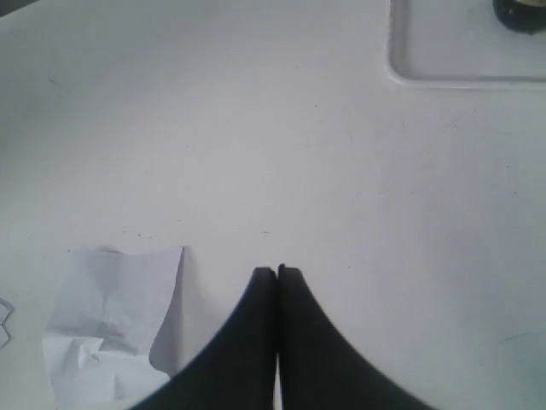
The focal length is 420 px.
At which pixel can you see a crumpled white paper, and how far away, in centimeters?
[111,325], 35.5 centimeters

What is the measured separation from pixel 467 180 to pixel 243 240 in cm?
20.1

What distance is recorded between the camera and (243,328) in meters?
0.084

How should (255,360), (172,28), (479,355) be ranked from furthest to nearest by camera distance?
(172,28) → (479,355) → (255,360)

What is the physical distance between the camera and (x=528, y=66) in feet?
1.290

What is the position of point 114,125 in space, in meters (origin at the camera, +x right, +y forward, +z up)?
(-0.172, 0.462, 0.066)

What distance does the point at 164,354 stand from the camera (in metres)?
0.339

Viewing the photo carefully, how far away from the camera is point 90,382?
349 mm

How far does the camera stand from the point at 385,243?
0.352m

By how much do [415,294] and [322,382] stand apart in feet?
0.950

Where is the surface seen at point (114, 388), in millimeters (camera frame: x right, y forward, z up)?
(-127, 345, -164)

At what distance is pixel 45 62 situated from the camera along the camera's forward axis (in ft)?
1.718

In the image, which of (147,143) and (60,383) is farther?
(147,143)

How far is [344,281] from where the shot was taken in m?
0.345

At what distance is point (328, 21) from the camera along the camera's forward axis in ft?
1.520

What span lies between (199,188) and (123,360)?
16.2 cm

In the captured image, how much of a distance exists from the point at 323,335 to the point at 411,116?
1.152 ft

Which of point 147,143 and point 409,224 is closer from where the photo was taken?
point 409,224
